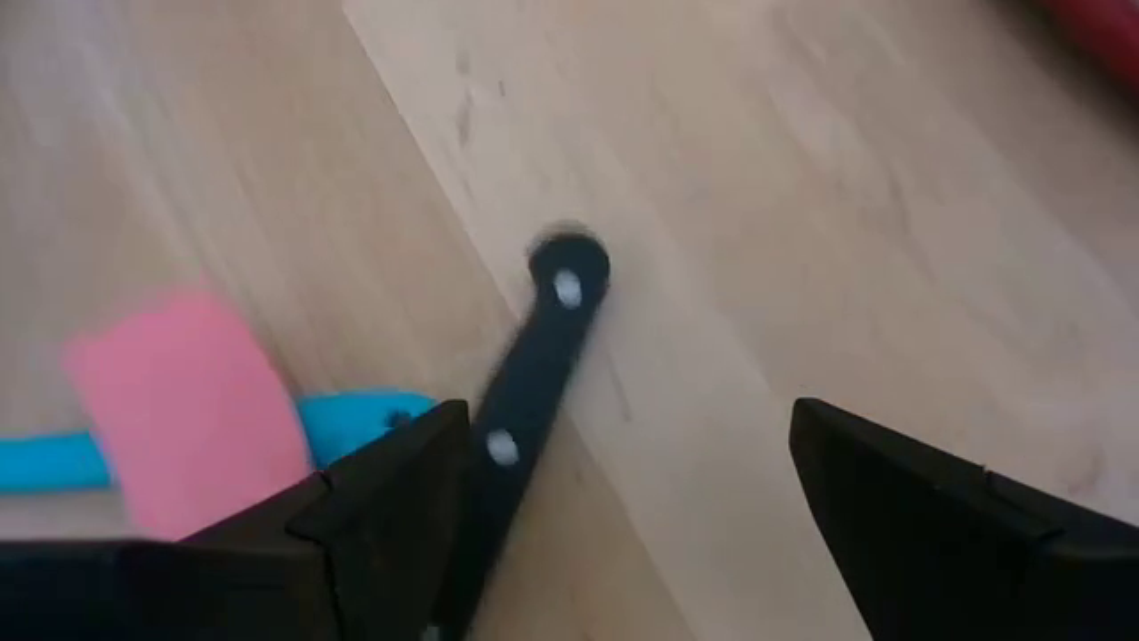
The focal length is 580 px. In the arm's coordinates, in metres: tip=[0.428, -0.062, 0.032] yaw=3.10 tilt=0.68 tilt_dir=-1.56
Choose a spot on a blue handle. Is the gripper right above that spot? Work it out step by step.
Blue handle: at (48, 463)
Spot straight below the gripper: (624, 440)
Gap right in the image: about -0.126 m
Gap up in the image: about -0.007 m
Image right, in the arm's axes = (cos(yaw), sin(yaw)) = (cos(3.10), sin(3.10)) = (-0.999, 0.042)
Image up, in the arm's axes = (-sin(yaw), cos(yaw)) = (-0.042, -0.999)
Move = gap right * image right + gap up * image up = -0.126 * (-0.999, 0.042) + (-0.007) * (-0.042, -0.999) = (0.126, 0.002) m
Target = tip + move = (0.428, -0.062) + (0.126, 0.002) = (0.554, -0.060) m
Distance to move = sqrt(0.126^2 + 0.002^2) = 0.126 m
Lined up (within 0.02 m)? 0.126 >= 0.02, so no
